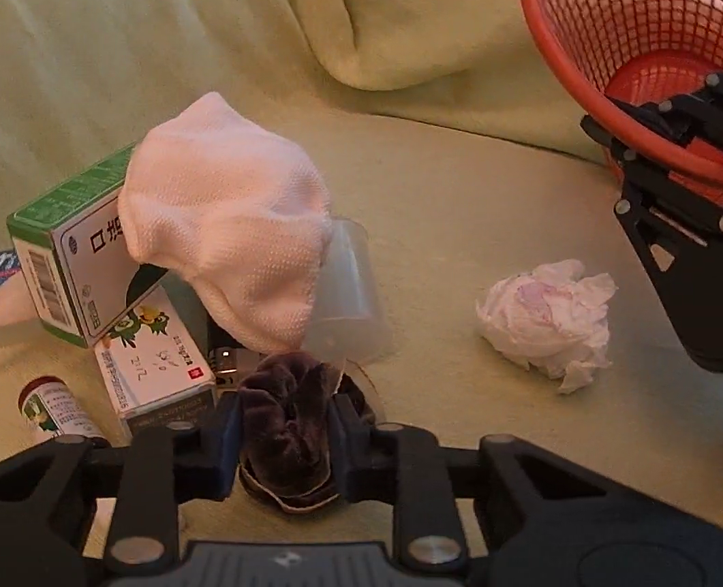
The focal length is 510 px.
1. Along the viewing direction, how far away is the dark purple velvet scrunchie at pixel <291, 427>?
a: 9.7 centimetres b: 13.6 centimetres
b
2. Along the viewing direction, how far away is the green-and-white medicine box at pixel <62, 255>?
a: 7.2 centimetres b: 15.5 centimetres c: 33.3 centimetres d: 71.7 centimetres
b
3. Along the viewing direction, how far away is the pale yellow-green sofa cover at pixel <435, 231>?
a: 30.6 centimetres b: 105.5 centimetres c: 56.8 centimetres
a
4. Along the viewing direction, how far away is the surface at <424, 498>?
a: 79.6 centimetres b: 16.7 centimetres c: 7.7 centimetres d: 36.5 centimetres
c
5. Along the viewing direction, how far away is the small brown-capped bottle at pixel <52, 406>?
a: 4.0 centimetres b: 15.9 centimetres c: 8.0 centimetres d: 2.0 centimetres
b
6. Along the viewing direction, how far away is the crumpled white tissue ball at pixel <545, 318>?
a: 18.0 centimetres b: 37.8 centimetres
a
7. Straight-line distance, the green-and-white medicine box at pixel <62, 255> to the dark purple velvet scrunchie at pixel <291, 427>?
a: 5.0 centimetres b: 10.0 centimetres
b
